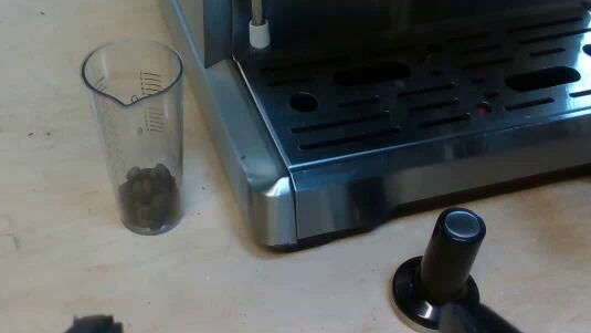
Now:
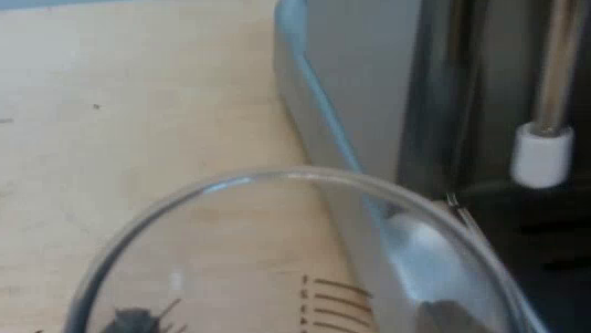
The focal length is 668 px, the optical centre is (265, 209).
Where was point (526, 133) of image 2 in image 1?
[250, 24]
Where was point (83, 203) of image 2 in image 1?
[43, 71]
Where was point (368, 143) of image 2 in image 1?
[194, 31]
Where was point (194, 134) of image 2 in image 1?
[107, 30]
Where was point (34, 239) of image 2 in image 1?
[18, 90]
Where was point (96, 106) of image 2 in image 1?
[42, 13]
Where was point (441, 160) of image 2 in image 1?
[224, 38]
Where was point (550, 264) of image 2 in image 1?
[269, 84]
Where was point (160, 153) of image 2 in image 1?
[86, 41]
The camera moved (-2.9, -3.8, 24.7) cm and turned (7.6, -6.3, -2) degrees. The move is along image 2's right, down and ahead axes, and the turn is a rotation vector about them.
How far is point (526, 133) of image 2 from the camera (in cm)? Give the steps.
In image 1: (250, 24)
Lens distortion: small
Corrected for the turn = (250, 24) rotated by (-7.6, 6.3, 2) degrees = (328, 117)
Parallax in x = 328 − 526 = -198 px
Pixels from centre = 328 − 265 = 63 px
Depth = (focal length × move right − pixels from centre × move ahead) ÷ parallax = (668 × (-2.9) − 63 × 24.7) ÷ (-198) = (-1937.2 − 1556.1) ÷ (-198) = -3493.3 ÷ (-198) = 17.6 cm
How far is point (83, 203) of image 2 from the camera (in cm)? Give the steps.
In image 1: (43, 71)
Lens distortion: small
Corrected for the turn = (43, 71) rotated by (-7.6, 6.3, 2) degrees = (129, 158)
Parallax in x = 129 − 83 = 46 px
Pixels from centre = 129 − 265 = -136 px
Depth = (focal length × move right − pixels from centre × move ahead) ÷ parallax = (668 × (-2.9) − (-136) × 24.7) ÷ 46 = (-1937.2 − (-3359.2)) ÷ 46 = 1422 ÷ 46 = 30.9 cm
